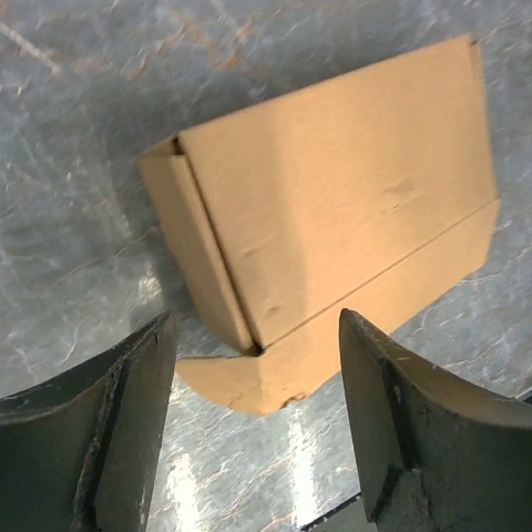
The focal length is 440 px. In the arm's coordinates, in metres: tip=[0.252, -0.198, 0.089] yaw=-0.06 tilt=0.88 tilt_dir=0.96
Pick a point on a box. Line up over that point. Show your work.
Box: pixel (334, 200)
Spot straight below the gripper: (213, 304)
Gap right in the image ~ 0.053 m
Gap up in the image ~ 0.041 m
Image right, in the arm's axes = (cos(yaw), sin(yaw)) = (cos(-0.06), sin(-0.06)) = (0.998, -0.060)
Image up, in the arm's axes = (-sin(yaw), cos(yaw)) = (0.060, 0.998)
Move = gap right * image right + gap up * image up = 0.053 * (0.998, -0.060) + 0.041 * (0.060, 0.998) = (0.055, 0.038) m
Goal = tip + move = (0.252, -0.198) + (0.055, 0.038) = (0.307, -0.160) m
Distance to move = sqrt(0.055**2 + 0.038**2) = 0.067 m
Lined up before moving (within 0.02 m)? 0.067 >= 0.02, so no
